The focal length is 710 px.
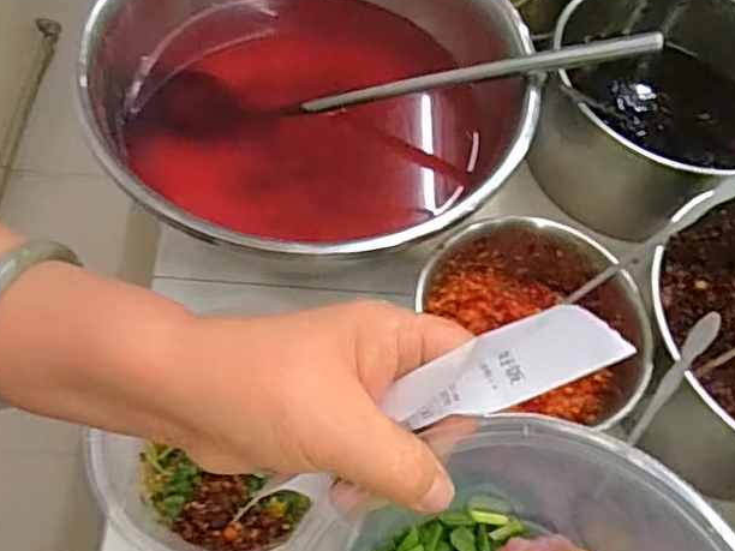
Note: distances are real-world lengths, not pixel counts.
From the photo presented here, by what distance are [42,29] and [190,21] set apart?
1187 mm

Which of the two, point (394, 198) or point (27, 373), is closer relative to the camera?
point (27, 373)

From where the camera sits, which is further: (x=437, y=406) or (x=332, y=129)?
(x=332, y=129)

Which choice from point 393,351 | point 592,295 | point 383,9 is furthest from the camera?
point 383,9

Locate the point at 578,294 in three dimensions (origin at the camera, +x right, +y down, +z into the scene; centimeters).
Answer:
(15.5, 1.4, 53.6)

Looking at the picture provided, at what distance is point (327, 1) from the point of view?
68.5 centimetres

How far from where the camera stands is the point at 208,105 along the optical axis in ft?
2.029

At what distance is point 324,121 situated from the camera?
61.1 cm

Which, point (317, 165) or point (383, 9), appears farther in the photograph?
point (383, 9)

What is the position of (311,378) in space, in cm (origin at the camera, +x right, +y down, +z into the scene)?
(-1.9, 3.4, 23.8)

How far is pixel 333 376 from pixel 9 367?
0.415ft

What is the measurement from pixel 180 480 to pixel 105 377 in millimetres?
253

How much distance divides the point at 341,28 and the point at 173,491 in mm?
460

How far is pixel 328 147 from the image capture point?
61.0cm

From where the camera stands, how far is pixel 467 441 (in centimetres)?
25.2

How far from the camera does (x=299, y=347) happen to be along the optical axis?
0.801ft

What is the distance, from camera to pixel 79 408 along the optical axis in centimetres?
27.2

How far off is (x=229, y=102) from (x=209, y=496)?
336 millimetres

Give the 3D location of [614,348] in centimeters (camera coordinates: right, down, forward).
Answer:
(7.8, 2.3, 23.3)

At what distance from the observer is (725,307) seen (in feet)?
1.966

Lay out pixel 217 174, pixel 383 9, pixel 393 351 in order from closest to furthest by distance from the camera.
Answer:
pixel 393 351, pixel 217 174, pixel 383 9

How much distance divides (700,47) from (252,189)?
16.96 inches

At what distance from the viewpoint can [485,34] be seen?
67.5 cm
